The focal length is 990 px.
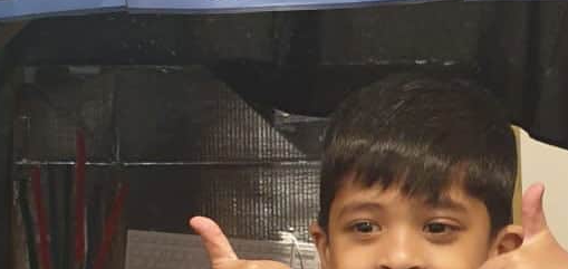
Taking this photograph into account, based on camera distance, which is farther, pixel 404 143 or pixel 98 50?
pixel 98 50

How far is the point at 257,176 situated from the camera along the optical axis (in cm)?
155

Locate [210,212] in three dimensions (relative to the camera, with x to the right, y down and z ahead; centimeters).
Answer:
(-12, 12, 157)

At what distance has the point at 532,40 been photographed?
151 centimetres

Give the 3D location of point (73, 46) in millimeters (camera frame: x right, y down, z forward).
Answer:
(-343, -143, 1605)

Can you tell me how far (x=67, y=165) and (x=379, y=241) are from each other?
868mm

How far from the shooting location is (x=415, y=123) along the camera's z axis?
2.71ft

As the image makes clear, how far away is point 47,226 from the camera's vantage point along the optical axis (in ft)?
5.07

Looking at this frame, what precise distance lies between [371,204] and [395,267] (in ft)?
0.19

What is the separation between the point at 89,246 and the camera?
156 centimetres

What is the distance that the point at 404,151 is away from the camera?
808 mm

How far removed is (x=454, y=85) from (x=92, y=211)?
814 millimetres

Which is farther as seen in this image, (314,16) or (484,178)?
(314,16)

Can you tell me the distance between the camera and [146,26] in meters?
1.59

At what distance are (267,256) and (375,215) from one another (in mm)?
774

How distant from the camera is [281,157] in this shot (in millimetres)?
1551

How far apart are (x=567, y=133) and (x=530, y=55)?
0.44 ft

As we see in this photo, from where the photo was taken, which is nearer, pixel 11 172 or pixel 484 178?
pixel 484 178

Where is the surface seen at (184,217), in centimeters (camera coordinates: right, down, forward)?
(-16, 13, 157)

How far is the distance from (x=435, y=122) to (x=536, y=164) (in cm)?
126

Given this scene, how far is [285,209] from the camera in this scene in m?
1.55
